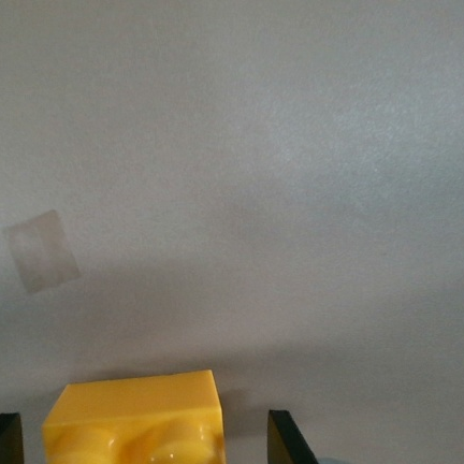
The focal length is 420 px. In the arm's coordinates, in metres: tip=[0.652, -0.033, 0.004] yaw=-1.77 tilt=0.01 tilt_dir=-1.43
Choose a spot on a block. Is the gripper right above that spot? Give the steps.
Block: at (139, 424)
Spot straight below the gripper: (146, 419)
Offset right in the picture ≈ -0.002 m
Offset up in the picture ≈ 0.008 m
Picture right, in the arm's axes = (cos(yaw), sin(yaw)) = (cos(-1.77), sin(-1.77)) = (-0.198, -0.980)
Picture up, in the arm's axes = (-sin(yaw), cos(yaw)) = (0.980, -0.198)
Move = offset right * picture right + offset up * picture up = -0.002 * (-0.198, -0.980) + 0.008 * (0.980, -0.198) = (0.008, 0.000) m
Goal = tip + move = (0.652, -0.033) + (0.008, 0.000) = (0.660, -0.033) m
Length of the move = sqrt(0.008^2 + 0.000^2) = 0.008 m
Lined up (within 0.02 m)? 0.008 < 0.02, so yes
